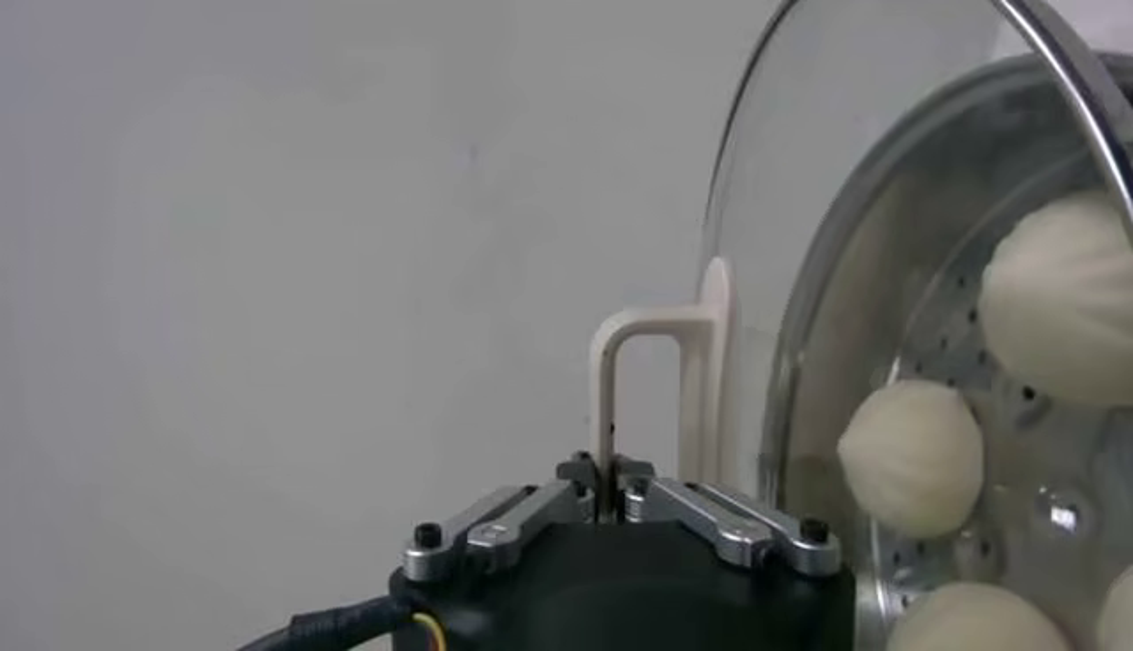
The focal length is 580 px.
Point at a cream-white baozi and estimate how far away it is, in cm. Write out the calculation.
Location: (910, 444)
Opposite edges: (886, 388), (944, 533)
Apparent span = √((944 - 886)² + (533 - 388)²) = 156 px
Actual span ≈ 7.2 cm
Depth = focal length × actual span / apparent span = 580 × 7.2 / 156 = 26.8 cm
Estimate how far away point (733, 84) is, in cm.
50.9
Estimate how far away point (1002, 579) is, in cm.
25.6
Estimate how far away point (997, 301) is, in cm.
21.1
